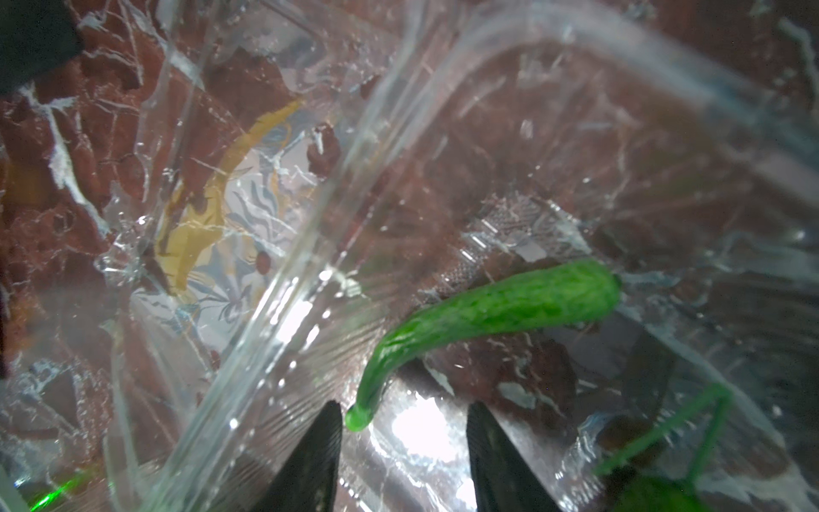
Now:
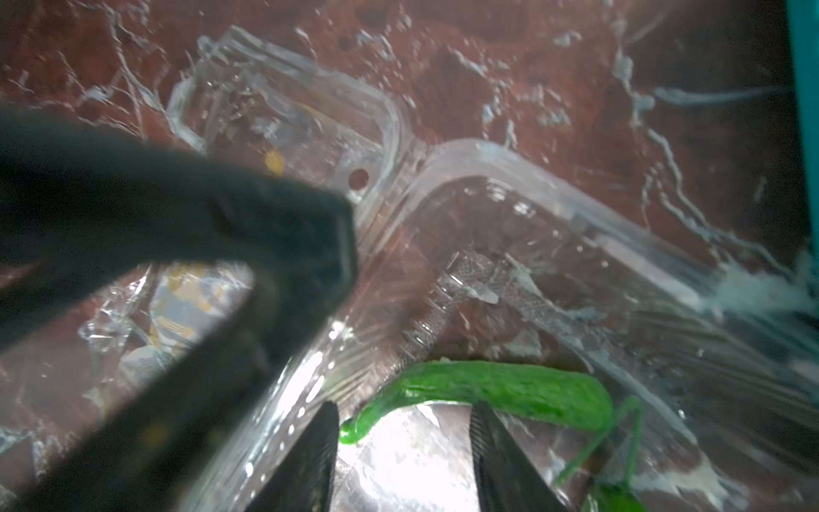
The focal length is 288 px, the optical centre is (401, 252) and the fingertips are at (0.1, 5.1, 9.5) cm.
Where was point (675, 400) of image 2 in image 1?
[770, 393]
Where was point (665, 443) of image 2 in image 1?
[745, 442]
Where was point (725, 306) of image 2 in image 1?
out of view
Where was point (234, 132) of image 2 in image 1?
[231, 53]
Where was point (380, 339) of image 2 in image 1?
[390, 293]
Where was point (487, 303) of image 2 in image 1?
[522, 259]
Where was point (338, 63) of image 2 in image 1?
out of view
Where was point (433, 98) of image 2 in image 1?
out of view
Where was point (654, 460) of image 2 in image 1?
[724, 459]
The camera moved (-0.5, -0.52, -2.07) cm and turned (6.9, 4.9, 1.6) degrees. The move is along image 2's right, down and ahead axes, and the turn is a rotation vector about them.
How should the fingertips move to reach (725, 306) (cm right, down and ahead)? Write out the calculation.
Same point in image 1: out of view, so can't triangulate
Depth by eye ≈ 10.1 cm
Right of the camera = (x - centre x) · depth / focal length = (725 - 401) · 10.1 / 288 = 11.4 cm
Down from the camera = (y - centre y) · depth / focal length = (306 - 252) · 10.1 / 288 = 1.9 cm
From the fingertips = (right, down, depth) - fingertips = (11.4, 1.9, 10.1) - (0.1, 5.1, 9.5) = (11.3, -3.2, 0.6) cm
Between the fingers? no
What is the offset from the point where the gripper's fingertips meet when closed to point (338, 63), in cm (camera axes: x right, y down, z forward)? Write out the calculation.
Same point in image 1: out of view, so can't triangulate
Depth by eye ≈ 13.7 cm
Right of the camera ≈ -3.0 cm
Down from the camera ≈ -8.4 cm
From the fingertips = (right, down, depth) - fingertips = (-3.0, -8.4, 13.7) - (0.1, 5.1, 9.5) = (-3.1, -13.5, 4.2) cm
Between the fingers? no
